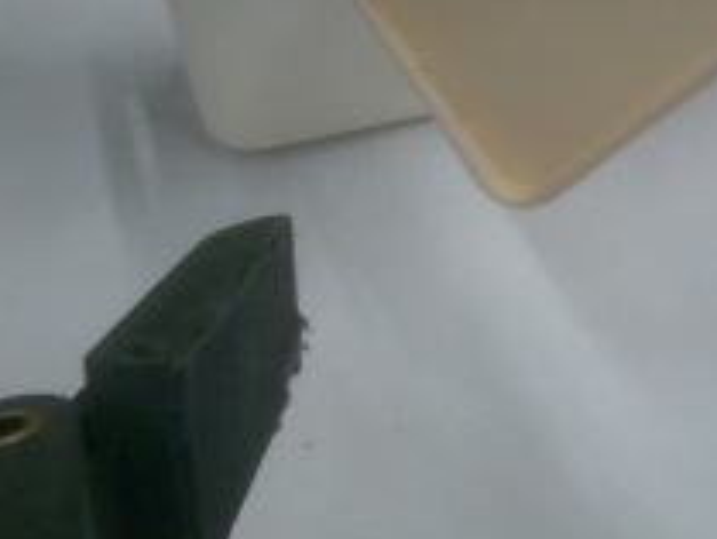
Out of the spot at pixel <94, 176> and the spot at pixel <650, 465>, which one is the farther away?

spot at pixel <94, 176>

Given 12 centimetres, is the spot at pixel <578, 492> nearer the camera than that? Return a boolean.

false

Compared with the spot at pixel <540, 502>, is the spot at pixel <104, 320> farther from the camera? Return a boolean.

true

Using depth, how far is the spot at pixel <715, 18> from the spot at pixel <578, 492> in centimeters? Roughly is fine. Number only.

13

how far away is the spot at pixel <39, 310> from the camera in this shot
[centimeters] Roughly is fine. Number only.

25

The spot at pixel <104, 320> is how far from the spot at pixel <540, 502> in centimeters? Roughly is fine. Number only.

14

